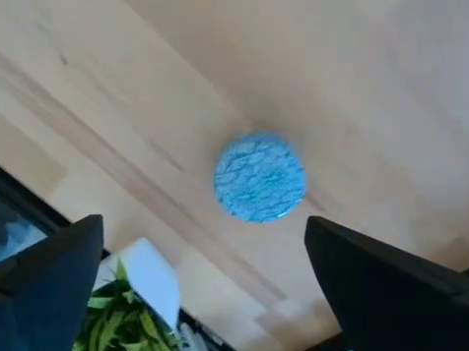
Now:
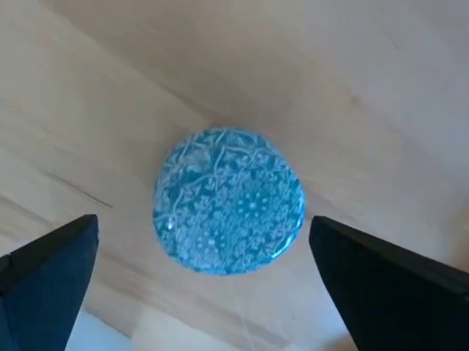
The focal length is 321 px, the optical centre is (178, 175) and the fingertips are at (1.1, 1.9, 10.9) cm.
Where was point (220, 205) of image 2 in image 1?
[255, 174]
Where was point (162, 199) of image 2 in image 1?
[221, 165]
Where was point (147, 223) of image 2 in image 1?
[207, 182]
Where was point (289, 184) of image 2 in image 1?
[296, 169]
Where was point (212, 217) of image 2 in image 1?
[249, 180]
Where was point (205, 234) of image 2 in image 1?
[243, 190]
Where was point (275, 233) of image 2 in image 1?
[286, 198]
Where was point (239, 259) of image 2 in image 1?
[261, 211]
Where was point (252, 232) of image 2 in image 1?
[272, 194]
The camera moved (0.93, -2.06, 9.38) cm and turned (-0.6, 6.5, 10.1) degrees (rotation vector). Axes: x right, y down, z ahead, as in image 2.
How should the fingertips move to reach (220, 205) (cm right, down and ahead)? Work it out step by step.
Match in image 1: (255, 174)
Lens distortion: small
Without the rotation = (255, 174) rotated by (0.6, -6.5, -10.1) degrees = (216, 161)
Disparity in y = 161 - 205 = -44 px
Pixels from centre = 161 - 175 = -14 px
Depth = (focal length * move down - pixels from centre * move ahead) / disparity = (321 * (-2.06) - (-14) * 9.38) / (-44) = (-661.26 - (-131.32)) / (-44) = -529.94 / (-44) = 12.0 cm
Right of the camera = (x - centre x) * depth / focal length = (220 - 178) * 12.0 / 321 = 1.6 cm
Down from the camera = (y - centre y) * depth / focal length = (205 - 175) * 12.0 / 321 = 1.1 cm
From the fingertips = (right, down, depth) - fingertips = (1.6, 1.1, 12.0) - (1.1, 1.9, 10.9) = (0.5, -0.8, 1.1) cm
Between the fingers? maybe
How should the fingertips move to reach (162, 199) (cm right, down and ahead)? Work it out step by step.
Match in image 1: (221, 165)
Lens distortion: small
Without the rotation = (221, 165) rotated by (0.6, -6.5, -10.1) degrees = (182, 158)
Disparity in y = 158 - 199 = -41 px
Pixels from centre = 158 - 175 = -17 px
Depth = (focal length * move down - pixels from centre * move ahead) / disparity = (321 * (-2.06) - (-17) * 9.38) / (-41) = (-661.26 - (-159.46)) / (-41) = -501.8 / (-41) = 12.2 cm
Right of the camera = (x - centre x) * depth / focal length = (162 - 178) * 12.2 / 321 = -0.6 cm
Down from the camera = (y - centre y) * depth / focal length = (199 - 175) * 12.2 / 321 = 0.9 cm
From the fingertips = (right, down, depth) - fingertips = (-0.6, 0.9, 12.2) - (1.1, 1.9, 10.9) = (-1.7, -1.0, 1.3) cm
Between the fingers? no
